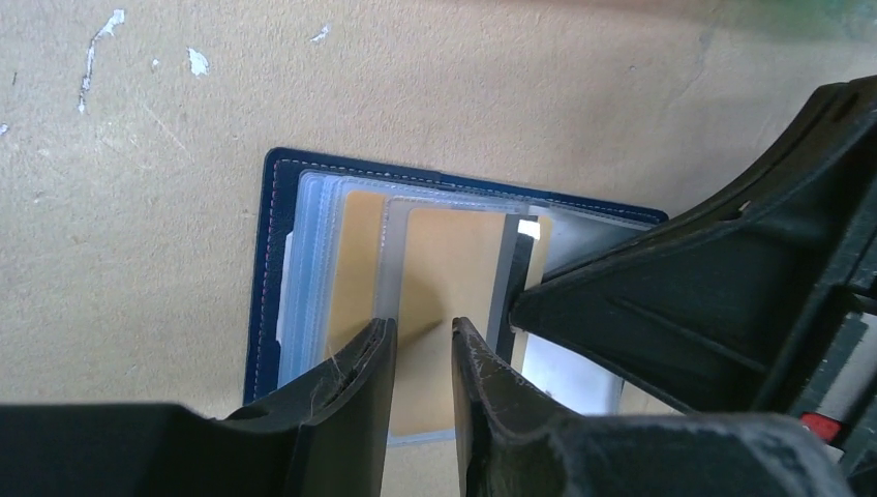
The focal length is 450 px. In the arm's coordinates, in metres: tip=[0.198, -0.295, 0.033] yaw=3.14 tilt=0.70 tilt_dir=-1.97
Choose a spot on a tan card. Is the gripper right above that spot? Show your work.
Tan card: at (455, 237)
Where the gripper would land: (408, 310)
Gap right in the image ≈ 0.018 m
Gap up in the image ≈ 0.027 m
Image right, in the arm's axes = (cos(yaw), sin(yaw)) = (cos(3.14), sin(3.14)) = (-1.000, 0.002)
Image up, in the arm's axes = (-sin(yaw), cos(yaw)) = (-0.002, -1.000)
Move = gap right × image right + gap up × image up = 0.018 × (-1.000, 0.002) + 0.027 × (-0.002, -1.000) = (-0.018, -0.027) m
New position = tip + move = (0.198, -0.295) + (-0.018, -0.027) = (0.180, -0.322) m
Distance to move = √((-0.018)² + (-0.027)²) = 0.032 m
Lined up (within 0.02 m)? 0.032 ≥ 0.02, so no
